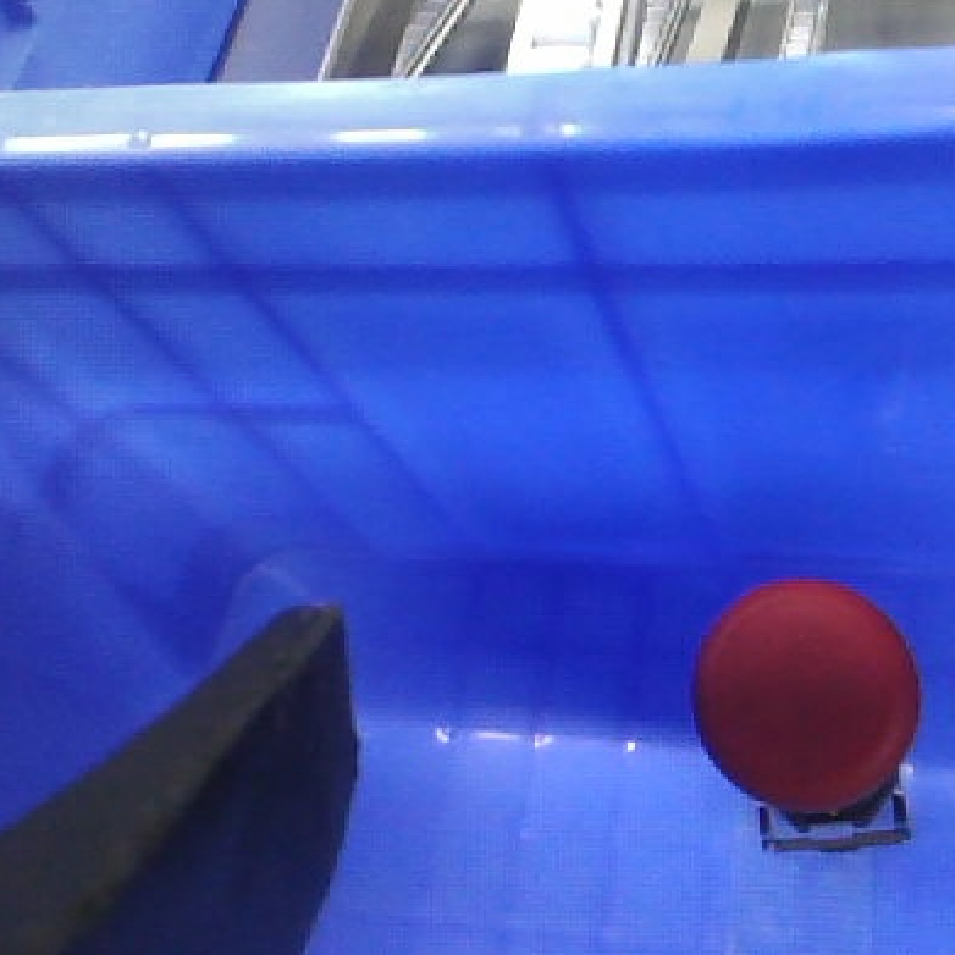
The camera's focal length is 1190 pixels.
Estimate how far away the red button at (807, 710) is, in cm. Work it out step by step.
Actual span ≈ 3.8 cm
Endpoints: (807, 580), (807, 812)
Apparent span = 812 − 580 = 232 px
Distance = focal length × actual span ÷ apparent span = 1190 × 3.8 ÷ 232 = 19.5 cm
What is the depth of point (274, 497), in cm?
28.8
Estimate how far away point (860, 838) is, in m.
0.247
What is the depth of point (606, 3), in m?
0.426
